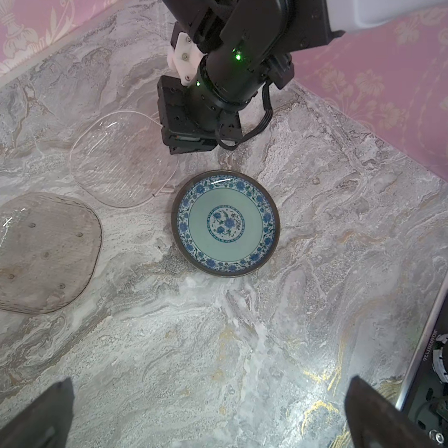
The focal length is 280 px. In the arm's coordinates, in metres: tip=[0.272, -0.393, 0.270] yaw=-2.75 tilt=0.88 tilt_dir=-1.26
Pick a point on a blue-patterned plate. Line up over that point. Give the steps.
Blue-patterned plate: pixel (224, 220)
Going straight down, the gripper lands at: (182, 374)
Offset right in the image ≈ 0.053 m
Offset up in the image ≈ 0.187 m
Image right, in the arm's axes = (cos(yaw), sin(yaw)) = (cos(-2.75), sin(-2.75)) = (-0.924, -0.382)
Image up, in the arm's axes = (-sin(yaw), cos(yaw)) = (0.382, -0.924)
Move = offset right × image right + offset up × image up = 0.053 × (-0.924, -0.382) + 0.187 × (0.382, -0.924) = (0.022, -0.193) m
Target = tip + move = (0.272, -0.393) + (0.022, -0.193) = (0.294, -0.586) m
Length of the move = √(0.022² + (-0.193)²) = 0.194 m
Lined up to begin with (within 0.02 m)? 0.194 ≥ 0.02, so no
